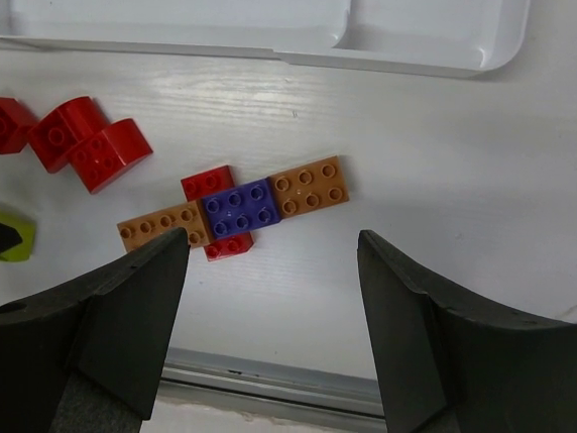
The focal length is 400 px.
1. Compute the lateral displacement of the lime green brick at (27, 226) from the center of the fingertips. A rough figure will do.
left: 8 in
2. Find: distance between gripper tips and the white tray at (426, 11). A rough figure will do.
approximately 7 in
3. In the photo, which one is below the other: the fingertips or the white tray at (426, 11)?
the fingertips
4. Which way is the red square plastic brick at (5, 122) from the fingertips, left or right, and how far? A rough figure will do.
left: 8 in
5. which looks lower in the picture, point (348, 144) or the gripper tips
the gripper tips
